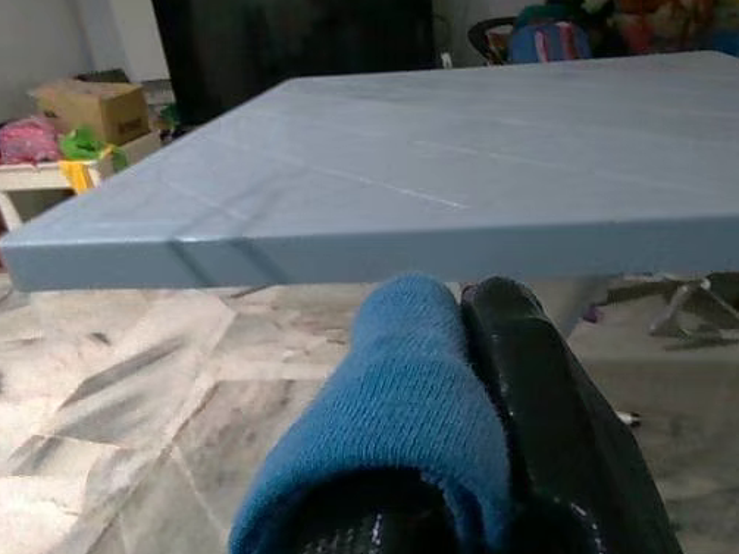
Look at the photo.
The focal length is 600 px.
Input: Based on this photo, what's the distance between the spot at pixel 298,262 and the spot at pixel 128,172?
A) 16.7 cm B) 49.4 cm C) 28.7 cm
Output: C)
Input: Measure how far the spot at pixel 247,238 and the spot at pixel 135,172 are from each other.
A) 196.8 cm B) 50.1 cm C) 25.3 cm D) 99.3 cm
Output: C)
Input: Which is at a greater distance from the camera, the spot at pixel 128,172 or the spot at pixel 110,526?
A) the spot at pixel 110,526 B) the spot at pixel 128,172
Output: A)
Input: How far from the camera would you say the spot at pixel 489,438 is?
A) 24.7 cm B) 12.2 cm C) 50.0 cm D) 6.0 cm
Output: D)
Input: What distance is the spot at pixel 247,238 from the camera at?
A) 12.4 cm B) 78.9 cm C) 42.6 cm D) 23.0 cm
Output: C)
Input: Q: distance between the spot at pixel 489,438 and the spot at pixel 110,526?
A) 65.9 cm B) 234.9 cm C) 124.4 cm D) 34.9 cm
Output: C)
Input: Which object has the greater depth, the spot at pixel 298,262 or the spot at pixel 147,500?
A) the spot at pixel 147,500 B) the spot at pixel 298,262
Output: A)
